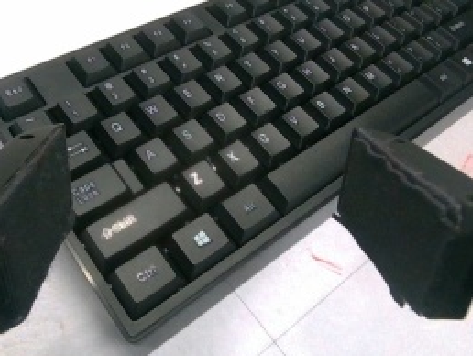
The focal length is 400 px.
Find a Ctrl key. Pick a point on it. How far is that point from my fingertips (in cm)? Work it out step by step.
Where the fingertips would meet: pixel (197, 171), depth ≈ 10.8 cm
Ctrl key: pixel (145, 281), depth ≈ 13.5 cm
Ahead = object depth − fingertip depth = 13.5 − 10.8 = 2.7 cm
Right of the fingertips ≈ -1.6 cm
Down from the fingertips ≈ 3.6 cm
Total distance = √(ahead² + right² + down²) = √(2.7² + (-1.6)² + 3.6²) = 4.8 cm
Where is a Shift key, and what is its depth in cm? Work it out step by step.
Position in the image: (127, 230)
Edges: (90, 255), (177, 197)
Apparent size = √((177 − 90)² + (255 − 197)²) = 105 px
Real size ≈ 3.9 cm
Distance = focal length × real size / apparent size = 400 × 3.9 / 105 = 14.9 cm
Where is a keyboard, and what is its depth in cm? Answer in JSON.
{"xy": [209, 105], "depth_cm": 18.1}
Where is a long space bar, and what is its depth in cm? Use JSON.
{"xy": [312, 169], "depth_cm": 16.9}
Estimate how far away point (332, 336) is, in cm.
15.0
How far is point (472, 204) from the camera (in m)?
0.07
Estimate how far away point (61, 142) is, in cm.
10.5
